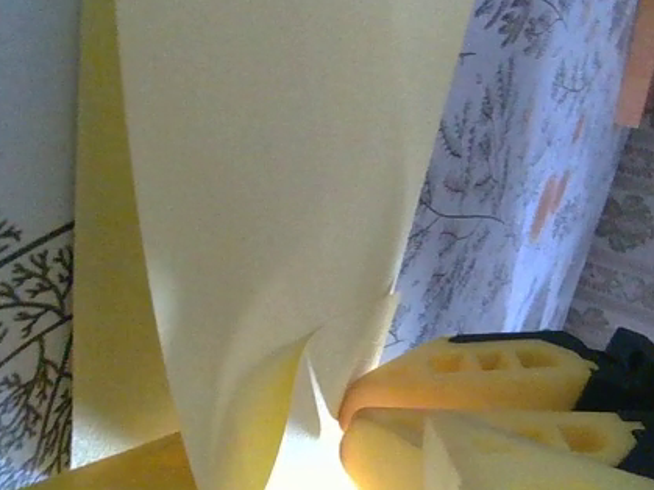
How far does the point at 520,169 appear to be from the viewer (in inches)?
9.70

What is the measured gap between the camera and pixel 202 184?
84 millimetres

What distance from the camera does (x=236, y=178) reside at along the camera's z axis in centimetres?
9.0

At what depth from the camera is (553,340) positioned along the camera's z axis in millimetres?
173

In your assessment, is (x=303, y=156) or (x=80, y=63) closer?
(x=80, y=63)

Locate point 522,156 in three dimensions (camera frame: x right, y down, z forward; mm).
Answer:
(78, -35, 243)

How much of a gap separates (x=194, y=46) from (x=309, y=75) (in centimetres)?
2.7

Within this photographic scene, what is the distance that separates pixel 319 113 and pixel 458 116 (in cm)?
7.2

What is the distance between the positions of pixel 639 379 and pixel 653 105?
23.54 inches

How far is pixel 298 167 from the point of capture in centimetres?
10.3

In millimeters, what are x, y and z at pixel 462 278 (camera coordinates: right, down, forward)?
(50, 12, 225)

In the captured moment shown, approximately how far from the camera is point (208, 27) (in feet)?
0.246

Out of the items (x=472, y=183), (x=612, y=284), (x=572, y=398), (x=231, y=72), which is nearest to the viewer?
(x=231, y=72)

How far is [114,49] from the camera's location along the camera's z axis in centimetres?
6.5

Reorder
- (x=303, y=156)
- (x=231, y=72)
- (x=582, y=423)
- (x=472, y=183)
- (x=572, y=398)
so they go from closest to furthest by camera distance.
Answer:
(x=231, y=72), (x=303, y=156), (x=582, y=423), (x=572, y=398), (x=472, y=183)

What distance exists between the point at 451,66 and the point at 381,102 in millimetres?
33

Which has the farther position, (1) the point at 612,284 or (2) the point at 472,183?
(1) the point at 612,284

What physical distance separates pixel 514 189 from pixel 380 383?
12.8 cm

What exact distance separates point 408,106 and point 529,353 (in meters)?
0.080

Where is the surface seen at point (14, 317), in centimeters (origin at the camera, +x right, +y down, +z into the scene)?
(-3.4, 0.8, 6.5)

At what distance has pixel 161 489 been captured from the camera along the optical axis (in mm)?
71

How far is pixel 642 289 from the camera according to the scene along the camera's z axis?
27.92 inches
